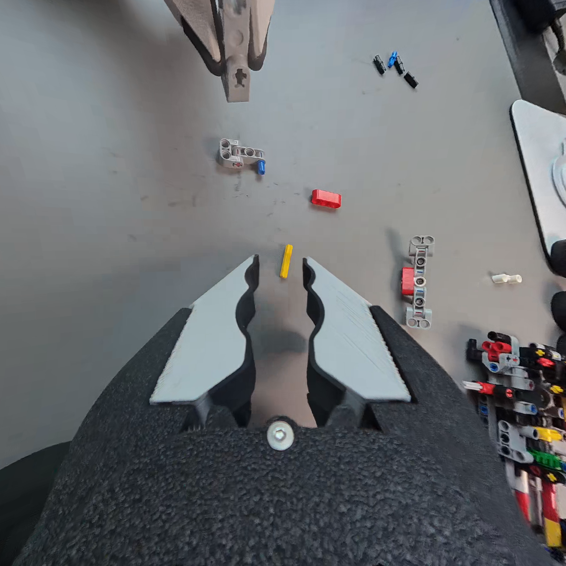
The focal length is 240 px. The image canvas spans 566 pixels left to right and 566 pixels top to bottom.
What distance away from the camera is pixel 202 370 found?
70mm

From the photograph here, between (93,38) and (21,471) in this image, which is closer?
(21,471)

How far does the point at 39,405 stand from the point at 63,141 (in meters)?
0.138

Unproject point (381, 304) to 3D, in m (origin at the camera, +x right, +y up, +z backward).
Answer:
(0.075, -0.016, -0.180)

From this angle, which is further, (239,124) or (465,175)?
(465,175)

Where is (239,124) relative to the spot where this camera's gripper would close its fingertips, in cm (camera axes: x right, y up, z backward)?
(-3.1, 9.9, -1.8)

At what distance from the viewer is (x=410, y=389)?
65mm

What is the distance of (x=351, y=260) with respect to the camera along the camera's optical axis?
0.588 feet

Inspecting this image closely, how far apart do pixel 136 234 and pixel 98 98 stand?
88mm

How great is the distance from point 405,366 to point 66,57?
239 mm

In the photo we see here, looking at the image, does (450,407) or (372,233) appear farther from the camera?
(372,233)

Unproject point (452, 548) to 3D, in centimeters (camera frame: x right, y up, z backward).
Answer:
(2.7, -4.2, -3.8)

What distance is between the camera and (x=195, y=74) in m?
0.166

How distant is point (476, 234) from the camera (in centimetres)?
23.0

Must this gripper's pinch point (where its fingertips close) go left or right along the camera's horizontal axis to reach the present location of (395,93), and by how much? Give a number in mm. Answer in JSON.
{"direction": "right", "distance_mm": 110}

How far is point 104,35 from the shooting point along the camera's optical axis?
15.1cm

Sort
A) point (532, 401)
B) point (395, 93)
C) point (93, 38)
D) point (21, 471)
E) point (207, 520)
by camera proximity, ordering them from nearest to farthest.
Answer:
point (207, 520)
point (21, 471)
point (93, 38)
point (532, 401)
point (395, 93)

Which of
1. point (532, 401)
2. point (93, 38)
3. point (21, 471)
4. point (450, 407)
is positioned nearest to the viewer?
point (450, 407)

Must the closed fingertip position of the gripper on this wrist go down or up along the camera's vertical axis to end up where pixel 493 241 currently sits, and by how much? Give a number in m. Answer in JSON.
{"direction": "up", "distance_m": 0.026}

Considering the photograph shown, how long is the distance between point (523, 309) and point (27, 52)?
1.381ft

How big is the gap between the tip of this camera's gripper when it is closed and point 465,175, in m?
0.227

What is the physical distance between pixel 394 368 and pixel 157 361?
72 mm

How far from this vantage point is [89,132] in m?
0.138

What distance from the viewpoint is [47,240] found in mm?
122

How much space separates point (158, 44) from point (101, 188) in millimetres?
113

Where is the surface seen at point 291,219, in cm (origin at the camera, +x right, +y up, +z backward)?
(0.6, 4.5, -16.9)

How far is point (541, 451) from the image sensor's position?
0.170m
